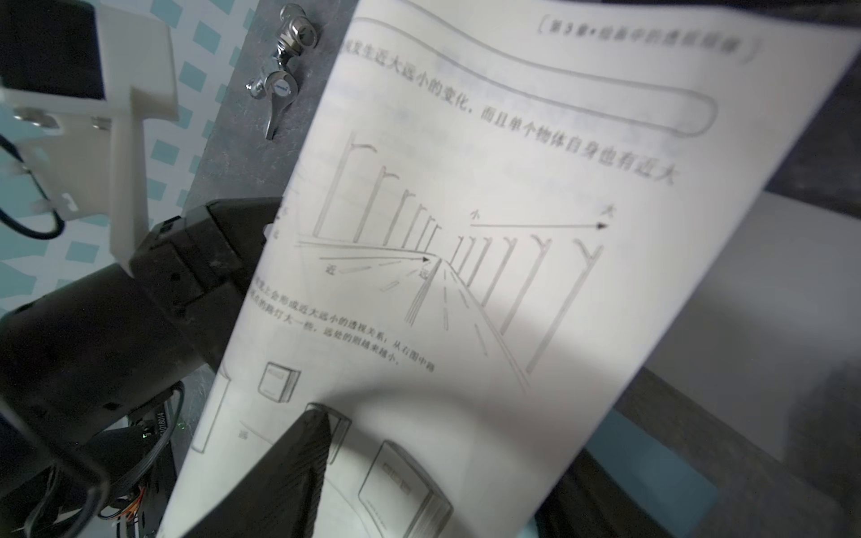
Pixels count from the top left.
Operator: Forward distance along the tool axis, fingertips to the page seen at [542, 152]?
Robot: 1.8 centimeters
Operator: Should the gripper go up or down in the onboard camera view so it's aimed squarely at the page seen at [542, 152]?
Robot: Up
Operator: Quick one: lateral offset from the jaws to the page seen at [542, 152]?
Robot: Right by 3.0 centimeters
